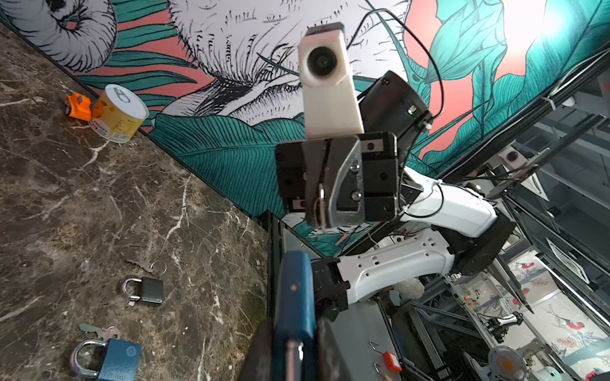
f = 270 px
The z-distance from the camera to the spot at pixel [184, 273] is 42.3 cm.
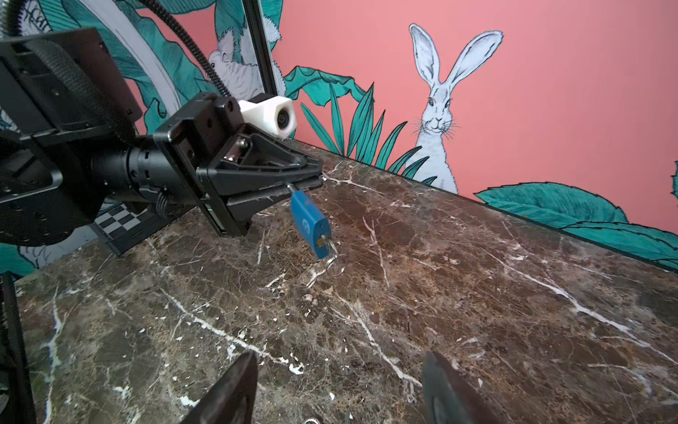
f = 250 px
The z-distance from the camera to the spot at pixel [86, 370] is 34.3 cm.
